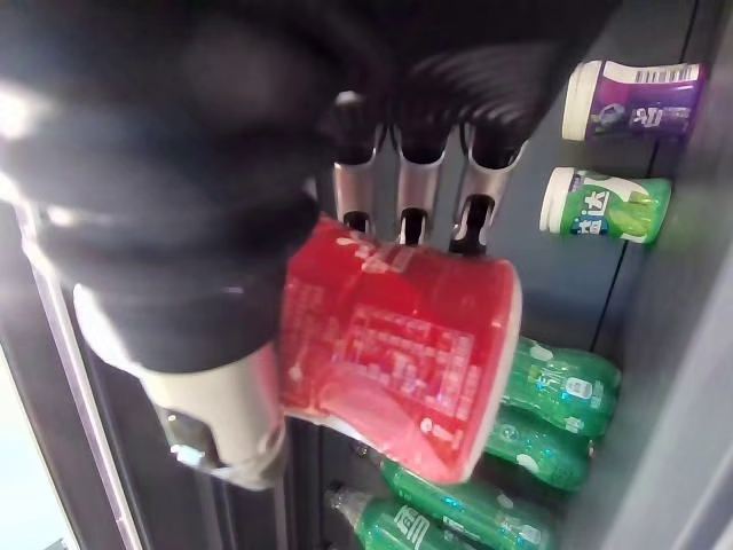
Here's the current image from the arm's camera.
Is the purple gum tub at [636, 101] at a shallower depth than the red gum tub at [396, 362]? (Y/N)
N
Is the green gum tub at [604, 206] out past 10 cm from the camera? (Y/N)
Y
